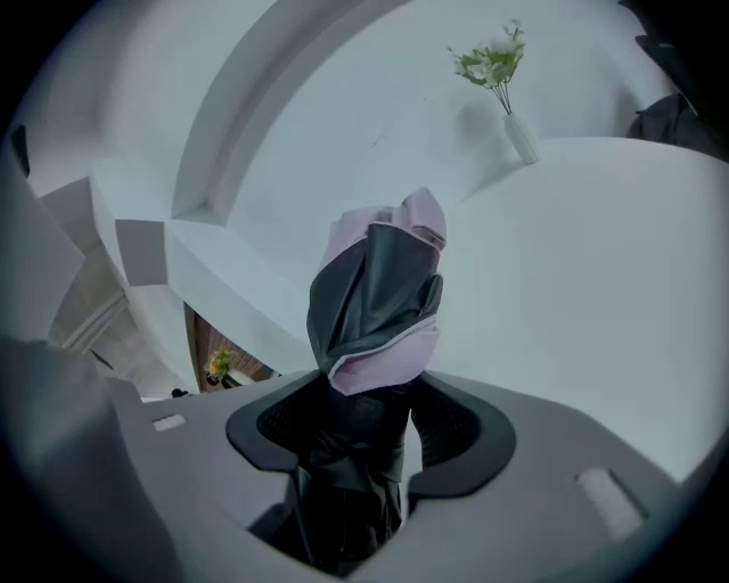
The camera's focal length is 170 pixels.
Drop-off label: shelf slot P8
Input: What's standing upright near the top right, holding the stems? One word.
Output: Vase
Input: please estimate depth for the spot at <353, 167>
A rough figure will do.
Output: 42 cm
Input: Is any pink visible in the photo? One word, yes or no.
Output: Yes
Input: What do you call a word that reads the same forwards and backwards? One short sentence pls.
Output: It's called a palindrome.
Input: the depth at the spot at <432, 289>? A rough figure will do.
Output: 10 cm
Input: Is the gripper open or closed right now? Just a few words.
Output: Closed on a folded item
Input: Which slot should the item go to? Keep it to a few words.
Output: Shelf slot P8
